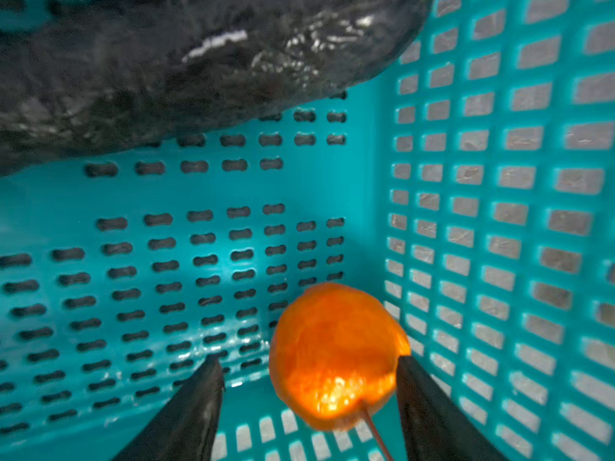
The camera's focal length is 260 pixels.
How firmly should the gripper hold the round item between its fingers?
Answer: Gently, to avoid bruising it.
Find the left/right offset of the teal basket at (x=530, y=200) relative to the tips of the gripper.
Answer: Maybe 67 millimeters right.
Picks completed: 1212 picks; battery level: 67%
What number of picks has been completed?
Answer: The number of completed picks is 1212.
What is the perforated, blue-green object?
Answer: It is a plastic basket.
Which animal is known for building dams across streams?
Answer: The beaver is known for building dams across streams.
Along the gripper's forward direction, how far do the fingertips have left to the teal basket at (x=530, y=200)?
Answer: About 9 millimeters along the axis.
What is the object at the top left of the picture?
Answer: It is a long, dark, glossy object with a rounded end, resembling an eggplant.
